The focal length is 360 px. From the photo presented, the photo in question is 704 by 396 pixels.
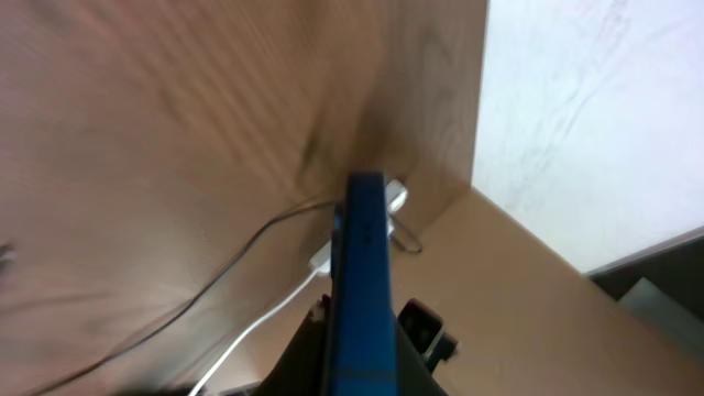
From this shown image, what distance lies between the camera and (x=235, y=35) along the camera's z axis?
0.253 m

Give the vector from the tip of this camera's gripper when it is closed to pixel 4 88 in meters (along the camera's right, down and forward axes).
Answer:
(-0.185, -0.092, 0.094)

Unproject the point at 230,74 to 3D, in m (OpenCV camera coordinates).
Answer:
(-0.095, -0.095, 0.272)

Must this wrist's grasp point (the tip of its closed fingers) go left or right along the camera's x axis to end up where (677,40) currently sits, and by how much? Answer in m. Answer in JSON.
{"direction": "right", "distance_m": 0.279}

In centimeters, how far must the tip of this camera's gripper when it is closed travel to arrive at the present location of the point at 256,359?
78.7

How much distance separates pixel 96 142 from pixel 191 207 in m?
0.114

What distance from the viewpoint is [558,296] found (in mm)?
862

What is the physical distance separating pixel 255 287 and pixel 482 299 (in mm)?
609

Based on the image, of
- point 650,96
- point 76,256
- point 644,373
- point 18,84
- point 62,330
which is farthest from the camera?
point 644,373

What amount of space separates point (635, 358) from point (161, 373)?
3.102ft

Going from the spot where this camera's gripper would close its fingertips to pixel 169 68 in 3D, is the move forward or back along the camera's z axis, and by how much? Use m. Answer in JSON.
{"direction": "forward", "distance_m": 0.144}

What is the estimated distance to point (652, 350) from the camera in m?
0.775

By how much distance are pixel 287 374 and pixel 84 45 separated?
0.748ft

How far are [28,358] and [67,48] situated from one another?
306mm

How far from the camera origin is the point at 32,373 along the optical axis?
13.75 inches

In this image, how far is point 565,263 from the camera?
0.886 m

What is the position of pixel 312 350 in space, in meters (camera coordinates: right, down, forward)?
(-0.008, 0.030, 0.070)

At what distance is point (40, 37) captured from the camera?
18.4cm

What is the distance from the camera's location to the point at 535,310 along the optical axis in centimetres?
86.5

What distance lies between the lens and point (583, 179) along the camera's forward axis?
1.873 feet

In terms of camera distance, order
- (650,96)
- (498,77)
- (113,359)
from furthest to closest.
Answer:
(498,77) > (113,359) > (650,96)

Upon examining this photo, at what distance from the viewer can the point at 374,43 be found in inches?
13.94

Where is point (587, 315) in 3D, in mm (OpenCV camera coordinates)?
(548, 274, 831)

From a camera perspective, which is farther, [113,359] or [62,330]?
[113,359]

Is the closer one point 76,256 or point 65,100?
point 65,100

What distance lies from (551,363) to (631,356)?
0.541 ft

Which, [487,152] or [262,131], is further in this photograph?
[487,152]
